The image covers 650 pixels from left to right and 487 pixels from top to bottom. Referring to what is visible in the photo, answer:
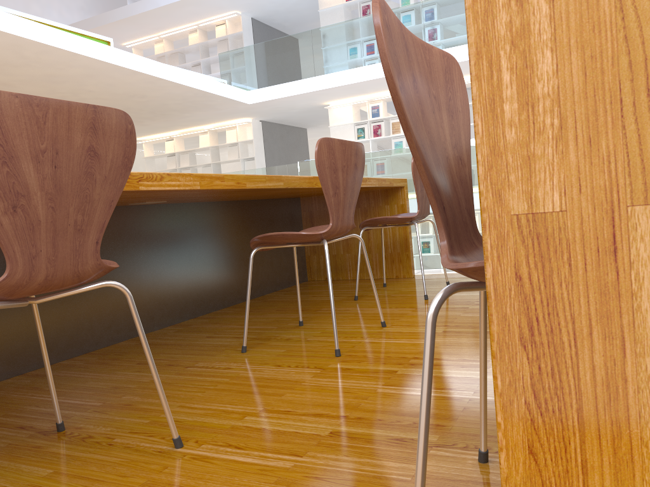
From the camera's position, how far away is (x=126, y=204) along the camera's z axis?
225 centimetres

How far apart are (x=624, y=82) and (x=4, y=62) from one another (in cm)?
806

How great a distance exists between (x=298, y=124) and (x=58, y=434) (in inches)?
443

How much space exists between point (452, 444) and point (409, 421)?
15cm

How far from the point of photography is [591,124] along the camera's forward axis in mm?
249

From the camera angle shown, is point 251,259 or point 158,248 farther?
point 158,248

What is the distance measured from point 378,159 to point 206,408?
244 centimetres

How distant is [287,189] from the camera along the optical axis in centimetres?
228

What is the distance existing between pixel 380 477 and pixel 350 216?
3.77 ft

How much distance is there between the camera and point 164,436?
4.06ft

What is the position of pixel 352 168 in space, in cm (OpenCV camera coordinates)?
(10, -26, 195)

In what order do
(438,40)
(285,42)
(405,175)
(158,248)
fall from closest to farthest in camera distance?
(158,248) < (405,175) < (438,40) < (285,42)

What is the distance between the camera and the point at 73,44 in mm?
6676

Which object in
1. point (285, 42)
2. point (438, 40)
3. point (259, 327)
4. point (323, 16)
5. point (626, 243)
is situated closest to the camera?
point (626, 243)

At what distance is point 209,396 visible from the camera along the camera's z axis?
1.49 metres

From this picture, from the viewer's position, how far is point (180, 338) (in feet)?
7.46

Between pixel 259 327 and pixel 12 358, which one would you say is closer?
pixel 12 358

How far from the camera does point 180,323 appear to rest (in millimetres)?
2617

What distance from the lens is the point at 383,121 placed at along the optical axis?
9.86 metres

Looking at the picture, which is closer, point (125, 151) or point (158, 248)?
point (125, 151)

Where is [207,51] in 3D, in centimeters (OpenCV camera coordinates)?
(-240, -392, 1148)

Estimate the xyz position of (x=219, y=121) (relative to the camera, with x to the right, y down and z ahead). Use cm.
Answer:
(-202, -235, 1085)

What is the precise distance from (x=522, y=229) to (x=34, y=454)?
127 centimetres
